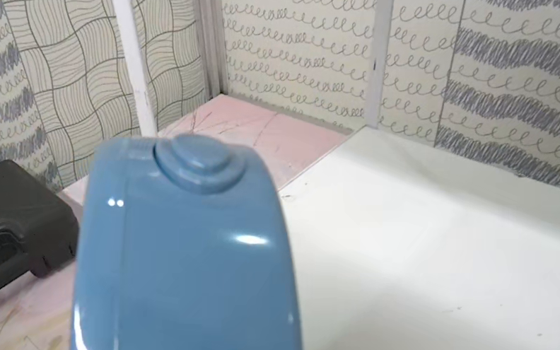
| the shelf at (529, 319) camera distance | 0.251 metres |
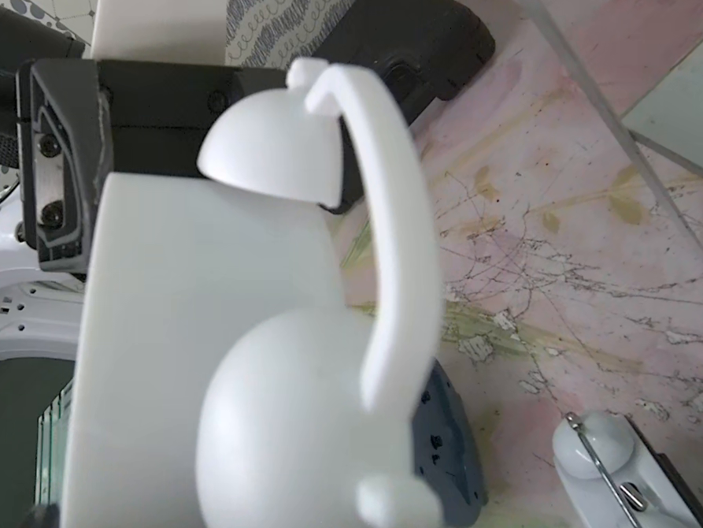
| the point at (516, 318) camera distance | 0.468 metres |
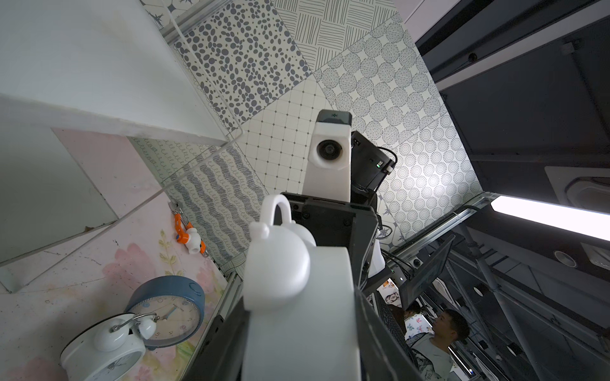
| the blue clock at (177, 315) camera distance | 0.379 metres |
